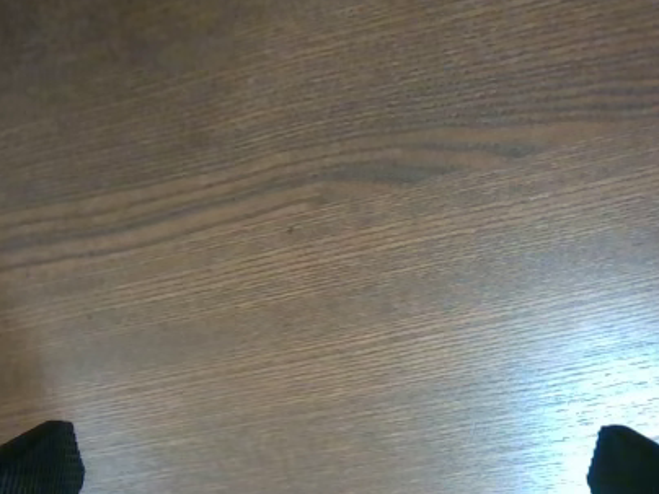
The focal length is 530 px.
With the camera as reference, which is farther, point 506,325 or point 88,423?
point 88,423

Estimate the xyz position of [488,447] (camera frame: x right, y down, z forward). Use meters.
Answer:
(0.081, 0.102, 0.265)

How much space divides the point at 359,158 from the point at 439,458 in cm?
15.6

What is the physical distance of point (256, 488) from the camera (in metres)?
0.28

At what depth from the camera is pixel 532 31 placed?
0.782 feet

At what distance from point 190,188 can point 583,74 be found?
190mm

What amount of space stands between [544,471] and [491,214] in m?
0.14

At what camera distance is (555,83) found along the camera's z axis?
0.789 ft

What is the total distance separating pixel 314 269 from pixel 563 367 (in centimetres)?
13.2

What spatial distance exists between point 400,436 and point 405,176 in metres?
0.13

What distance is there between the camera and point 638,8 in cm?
23.4

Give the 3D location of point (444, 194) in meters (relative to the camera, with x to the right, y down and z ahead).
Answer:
(0.054, -0.025, 0.250)

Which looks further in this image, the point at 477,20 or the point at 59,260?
the point at 59,260

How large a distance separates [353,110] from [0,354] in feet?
0.72

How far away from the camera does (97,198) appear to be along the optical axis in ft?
0.85

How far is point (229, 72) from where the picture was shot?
0.25m

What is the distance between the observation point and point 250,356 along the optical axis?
266mm

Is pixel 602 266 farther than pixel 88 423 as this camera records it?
No

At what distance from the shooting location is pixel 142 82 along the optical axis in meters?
0.25

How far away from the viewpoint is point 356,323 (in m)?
0.26

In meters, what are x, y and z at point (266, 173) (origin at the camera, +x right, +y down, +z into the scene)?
(-0.030, -0.035, 0.253)
